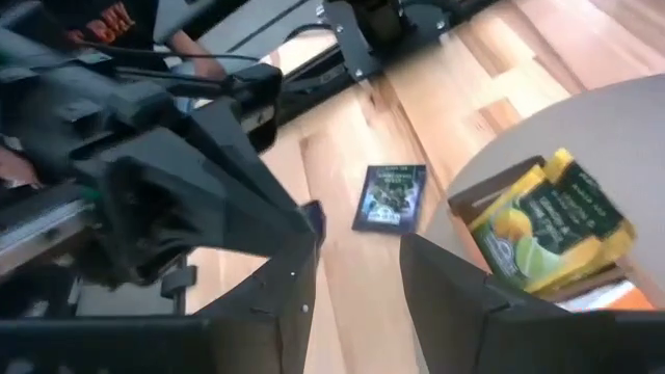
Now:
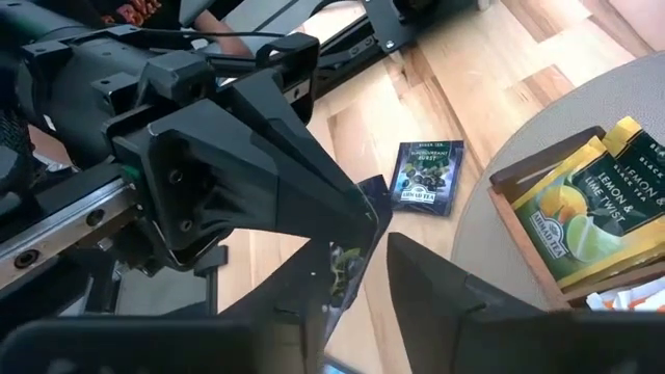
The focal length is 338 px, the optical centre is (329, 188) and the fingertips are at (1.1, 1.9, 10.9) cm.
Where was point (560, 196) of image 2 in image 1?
[510, 218]
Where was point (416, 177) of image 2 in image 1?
[382, 198]
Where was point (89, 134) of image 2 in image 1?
[54, 156]
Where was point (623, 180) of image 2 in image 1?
[560, 204]
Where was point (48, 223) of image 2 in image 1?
[8, 240]
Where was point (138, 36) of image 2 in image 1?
[107, 64]
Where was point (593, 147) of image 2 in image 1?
[535, 173]
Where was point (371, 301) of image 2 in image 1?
[338, 316]
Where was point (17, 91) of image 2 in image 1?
out of view
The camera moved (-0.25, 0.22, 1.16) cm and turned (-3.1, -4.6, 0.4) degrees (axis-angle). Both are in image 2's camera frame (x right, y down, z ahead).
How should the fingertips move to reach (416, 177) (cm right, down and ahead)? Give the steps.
In image 1: (382, 198)
Lens distortion: small
Without the rotation = (382, 198) rotated by (3.1, 4.6, -0.4) degrees = (410, 179)
Parallax in x = 410 - 416 = -6 px, too small to triangulate
Depth by eye ≈ 32.3 cm
Right of the camera = (x - centre x) * depth / focal length = (416 - 329) * 32.3 / 338 = 8.3 cm
Down from the camera = (y - centre y) * depth / focal length = (177 - 188) * 32.3 / 338 = -1.1 cm
From the fingertips = (right, down, depth) - fingertips = (8.3, -1.1, 32.3) - (1.1, 1.9, 10.9) = (7.2, -3.0, 21.4) cm
Would closing now pinch that exact spot? no
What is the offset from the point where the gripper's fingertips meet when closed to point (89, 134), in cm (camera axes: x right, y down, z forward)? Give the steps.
In image 1: (54, 156)
Lens distortion: small, but the shift is too small to rely on once the turn is undone
Depth by eye ≈ 12.9 cm
Right of the camera = (x - centre x) * depth / focal length = (89 - 329) * 12.9 / 338 = -9.2 cm
Down from the camera = (y - centre y) * depth / focal length = (134 - 188) * 12.9 / 338 = -2.1 cm
From the fingertips = (right, down, depth) - fingertips = (-9.2, -2.1, 12.9) - (1.1, 1.9, 10.9) = (-10.3, -4.0, 2.0) cm
Would closing now pinch that exact spot? no
